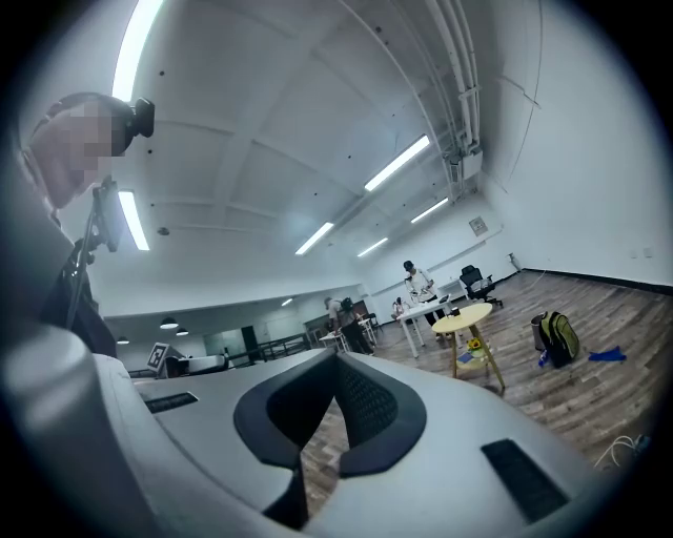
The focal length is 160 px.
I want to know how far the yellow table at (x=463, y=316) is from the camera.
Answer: Approx. 4.5 feet.
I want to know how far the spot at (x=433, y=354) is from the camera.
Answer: Approx. 7.9 feet.
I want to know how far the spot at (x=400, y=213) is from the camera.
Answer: Approx. 17.5 feet.
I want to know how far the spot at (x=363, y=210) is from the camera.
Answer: Approx. 14.9 feet.
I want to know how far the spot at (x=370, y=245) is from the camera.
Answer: Approx. 23.2 feet.
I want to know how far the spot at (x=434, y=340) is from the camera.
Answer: Approx. 9.8 feet.
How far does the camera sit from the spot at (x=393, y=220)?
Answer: Approx. 18.2 feet.
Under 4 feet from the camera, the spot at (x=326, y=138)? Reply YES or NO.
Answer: NO.
